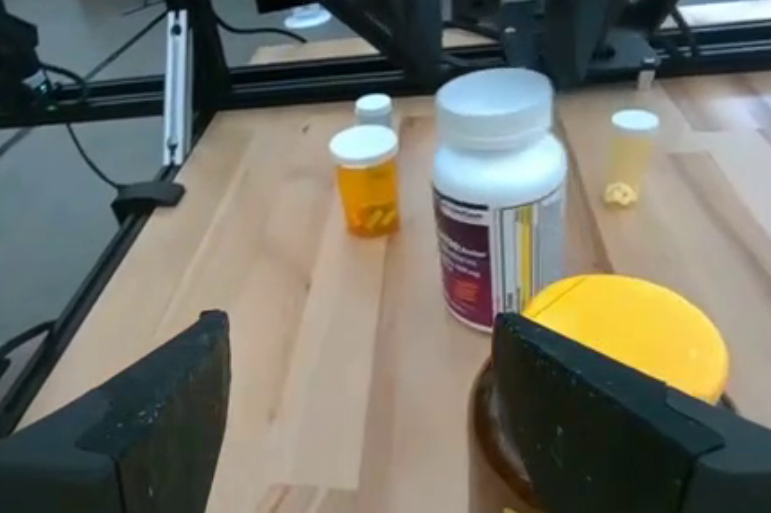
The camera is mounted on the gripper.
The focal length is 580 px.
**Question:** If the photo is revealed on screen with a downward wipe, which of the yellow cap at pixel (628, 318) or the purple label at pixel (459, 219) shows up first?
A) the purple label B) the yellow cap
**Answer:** A) the purple label

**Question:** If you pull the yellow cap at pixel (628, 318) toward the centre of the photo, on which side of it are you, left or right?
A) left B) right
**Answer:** A) left

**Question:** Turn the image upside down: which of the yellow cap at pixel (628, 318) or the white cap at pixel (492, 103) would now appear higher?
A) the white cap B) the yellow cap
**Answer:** B) the yellow cap

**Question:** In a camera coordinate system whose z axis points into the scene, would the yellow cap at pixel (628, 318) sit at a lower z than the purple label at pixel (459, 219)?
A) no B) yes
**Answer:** B) yes

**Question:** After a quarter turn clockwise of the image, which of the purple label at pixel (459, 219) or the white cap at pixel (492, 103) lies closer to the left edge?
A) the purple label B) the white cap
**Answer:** A) the purple label

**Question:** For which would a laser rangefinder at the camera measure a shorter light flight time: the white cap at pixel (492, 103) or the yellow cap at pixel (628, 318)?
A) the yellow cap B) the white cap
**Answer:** A) the yellow cap

